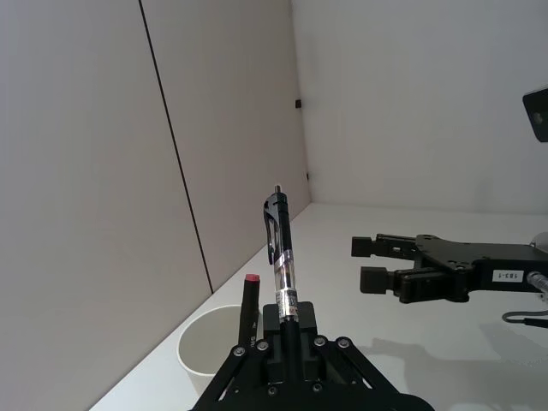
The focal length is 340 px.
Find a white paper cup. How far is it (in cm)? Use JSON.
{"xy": [208, 338], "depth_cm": 34.3}
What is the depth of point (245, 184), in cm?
62.9
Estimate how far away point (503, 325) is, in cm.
44.3
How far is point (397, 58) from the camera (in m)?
0.666
